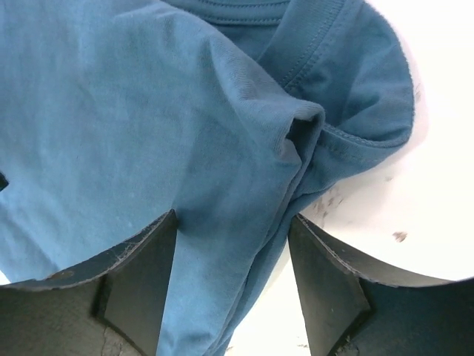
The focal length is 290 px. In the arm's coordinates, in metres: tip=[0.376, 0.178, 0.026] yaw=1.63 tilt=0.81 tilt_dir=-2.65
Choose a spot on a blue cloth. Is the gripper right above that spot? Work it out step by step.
Blue cloth: at (224, 111)
Where the gripper would land: (231, 219)
Error right in the picture ~ 0.007 m (measured in the arm's xy plane; from this camera angle, the point appears left of the landing spot)
Error up in the picture ~ 0.053 m
Picture right, in the arm's axes = (cos(yaw), sin(yaw)) = (cos(1.63), sin(1.63)) = (-0.059, 0.998)
Picture up, in the arm's axes = (-sin(yaw), cos(yaw)) = (-0.998, -0.059)
Move = error right * picture right + error up * picture up = 0.007 * (-0.059, 0.998) + 0.053 * (-0.998, -0.059) = (-0.053, 0.004) m
Goal = tip + move = (0.376, 0.178) + (-0.053, 0.004) = (0.323, 0.182) m
Distance to move = sqrt((-0.053)**2 + 0.004**2) = 0.053 m
Lined up (within 0.02 m)? 0.053 >= 0.02, so no
